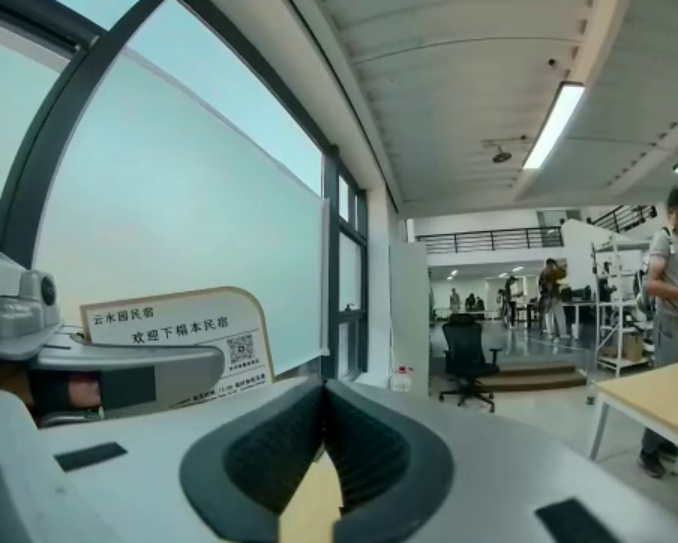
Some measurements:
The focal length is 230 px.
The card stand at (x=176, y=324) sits 0.12 m from the camera.
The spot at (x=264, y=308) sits 1.12 m from the camera.
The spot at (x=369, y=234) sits 2.65 m from the camera.
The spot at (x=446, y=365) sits 2.40 m from the camera.
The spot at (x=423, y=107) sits 1.71 m from the camera.
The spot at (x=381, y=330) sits 2.40 m from the camera.
